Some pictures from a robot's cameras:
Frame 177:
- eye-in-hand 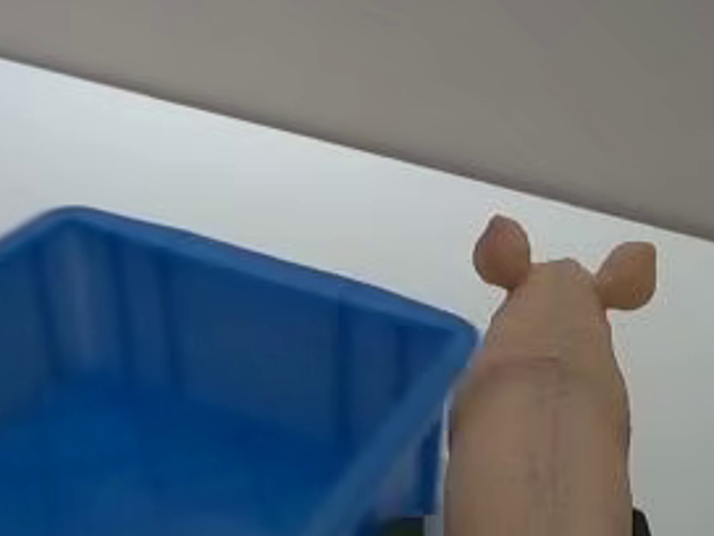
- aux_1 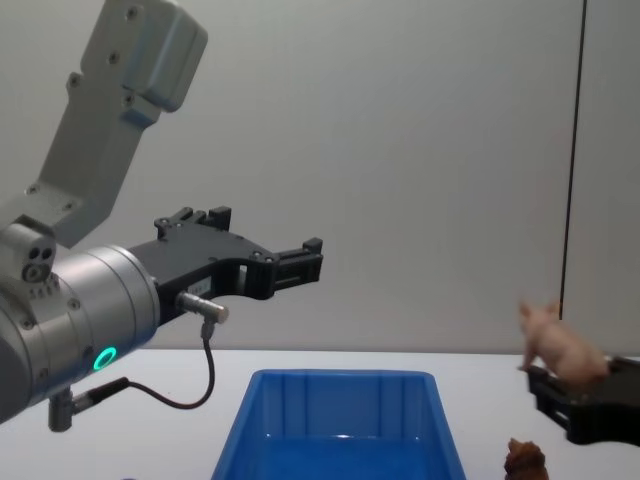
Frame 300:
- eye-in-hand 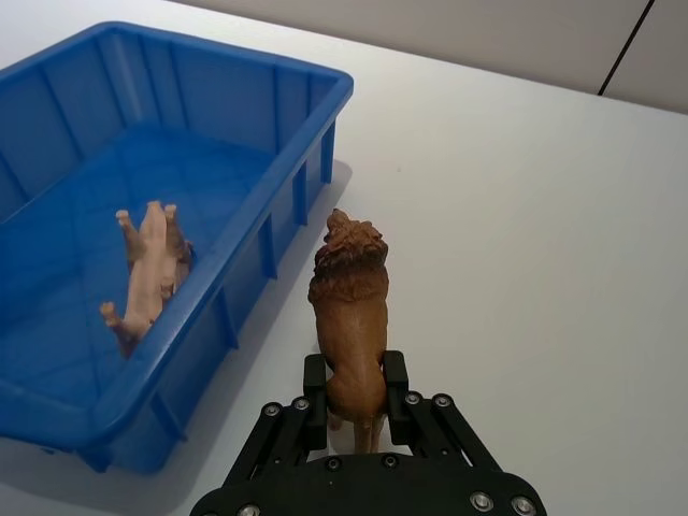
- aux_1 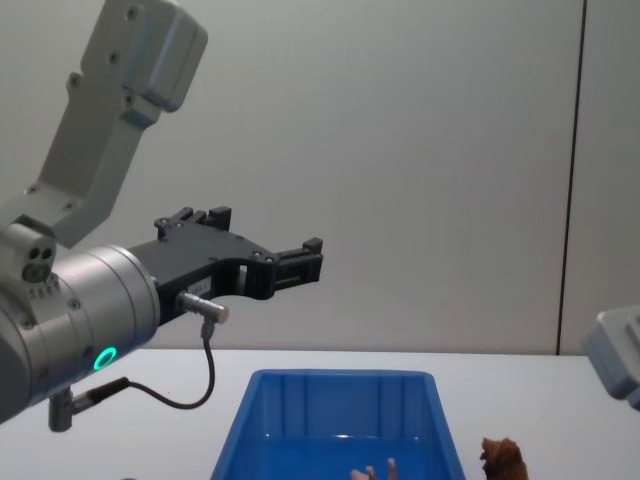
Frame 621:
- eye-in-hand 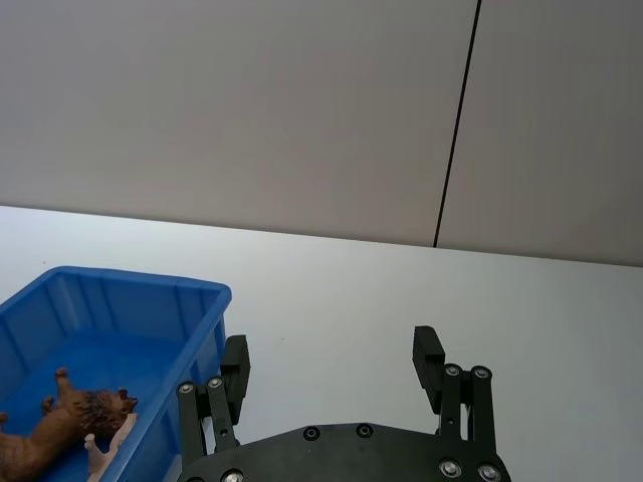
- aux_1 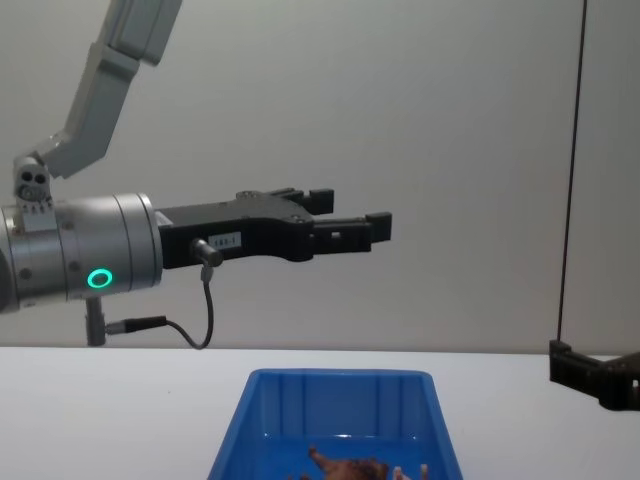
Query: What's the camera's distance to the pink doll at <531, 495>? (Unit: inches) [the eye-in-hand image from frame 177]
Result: The pink doll at <531, 495> sits about 5.6 inches away.
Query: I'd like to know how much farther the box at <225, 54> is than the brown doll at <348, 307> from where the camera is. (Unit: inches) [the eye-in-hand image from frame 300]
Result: It's 4.2 inches deeper.
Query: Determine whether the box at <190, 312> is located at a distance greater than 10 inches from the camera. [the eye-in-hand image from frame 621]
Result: yep
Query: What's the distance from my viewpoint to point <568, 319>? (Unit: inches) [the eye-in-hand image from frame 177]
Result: It's roughly 6.5 inches from the lens.
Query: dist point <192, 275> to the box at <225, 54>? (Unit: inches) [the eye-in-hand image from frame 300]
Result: ~7.4 inches
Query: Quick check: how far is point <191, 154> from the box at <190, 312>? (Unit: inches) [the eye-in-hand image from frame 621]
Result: Around 11.2 inches.
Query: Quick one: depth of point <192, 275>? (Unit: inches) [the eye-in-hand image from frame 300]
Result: Around 5.9 inches.
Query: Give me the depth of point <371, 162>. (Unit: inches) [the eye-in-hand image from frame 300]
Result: 12.9 inches.
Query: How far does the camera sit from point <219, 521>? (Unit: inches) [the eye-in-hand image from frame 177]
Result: Depth: 14.6 inches.
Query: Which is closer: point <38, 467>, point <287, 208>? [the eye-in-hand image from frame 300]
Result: Point <38, 467> is nearer the lens.
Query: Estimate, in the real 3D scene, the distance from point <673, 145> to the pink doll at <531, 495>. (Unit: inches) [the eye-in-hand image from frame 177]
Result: The distance is about 17.3 inches.
